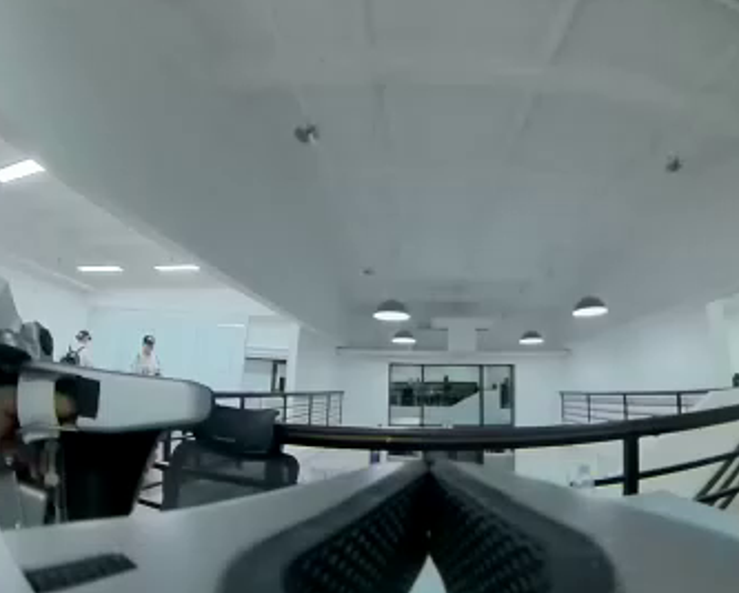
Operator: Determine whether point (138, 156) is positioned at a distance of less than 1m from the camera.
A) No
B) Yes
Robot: A
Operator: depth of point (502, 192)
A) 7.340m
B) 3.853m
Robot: B
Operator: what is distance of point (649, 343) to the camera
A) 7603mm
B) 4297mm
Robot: B
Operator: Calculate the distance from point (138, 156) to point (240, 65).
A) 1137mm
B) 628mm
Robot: A
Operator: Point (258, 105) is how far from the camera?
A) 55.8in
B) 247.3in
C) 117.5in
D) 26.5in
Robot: C
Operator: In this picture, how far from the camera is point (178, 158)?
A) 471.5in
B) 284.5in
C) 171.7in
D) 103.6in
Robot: D
